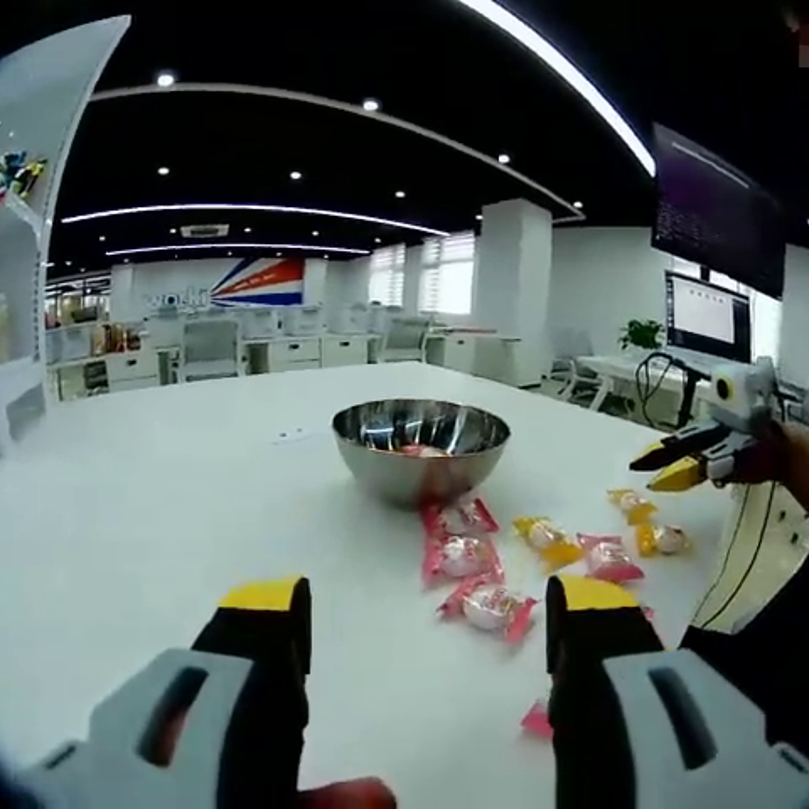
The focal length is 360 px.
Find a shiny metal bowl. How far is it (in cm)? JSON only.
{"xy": [375, 430], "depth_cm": 44.8}
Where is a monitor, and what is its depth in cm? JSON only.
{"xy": [696, 214], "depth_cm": 60.7}
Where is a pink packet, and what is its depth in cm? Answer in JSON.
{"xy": [498, 610], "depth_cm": 21.9}
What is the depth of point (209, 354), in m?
1.978
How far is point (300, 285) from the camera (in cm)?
622.6
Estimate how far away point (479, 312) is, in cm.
461.8
